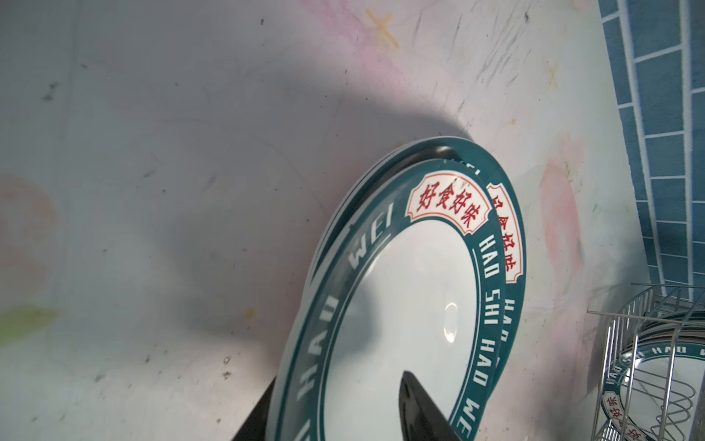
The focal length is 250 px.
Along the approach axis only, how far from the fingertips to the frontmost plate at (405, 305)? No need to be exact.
5 cm in the pointing direction.
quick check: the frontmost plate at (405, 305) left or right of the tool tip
Should be right.
